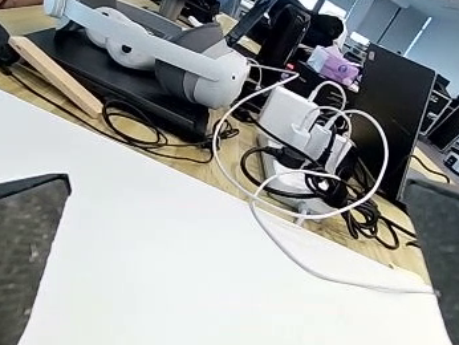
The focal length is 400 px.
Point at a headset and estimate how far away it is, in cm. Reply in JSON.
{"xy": [194, 65], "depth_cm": 54.2}
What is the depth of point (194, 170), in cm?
50.2
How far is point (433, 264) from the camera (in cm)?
8.2
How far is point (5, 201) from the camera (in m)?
0.07
